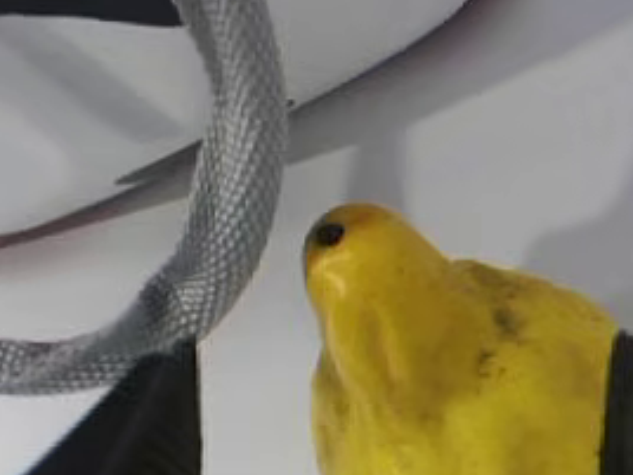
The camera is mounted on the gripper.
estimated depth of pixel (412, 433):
22.5 centimeters
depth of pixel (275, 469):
29.7 centimeters
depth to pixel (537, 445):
22.0 centimeters
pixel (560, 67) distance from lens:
33.4 centimeters
